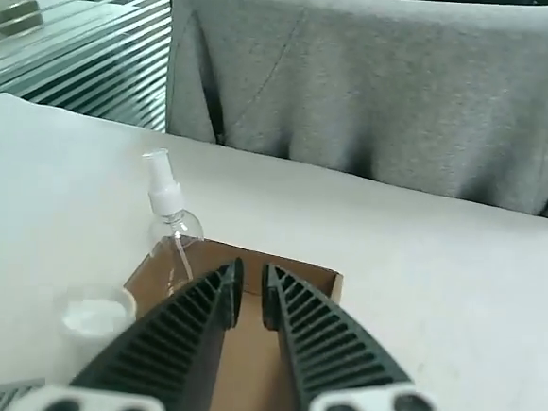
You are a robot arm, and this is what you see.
* **pixel column 409, row 57 observed depth:** 392 millimeters
* **pixel column 407, row 155 z distance from camera:** 472 millimeters
* **pixel column 485, row 297 depth from viewpoint:** 372 millimeters
* **real distance pixel column 407, row 155 to pixel column 413, row 271:** 140 millimeters
* **Euclidean distance pixel column 409, row 57 to pixel column 485, row 297:** 224 millimeters
* **dist pixel column 224, row 392 to pixel column 443, row 362:** 168 millimeters
* **pixel column 413, row 271 range from camera:** 398 millimeters
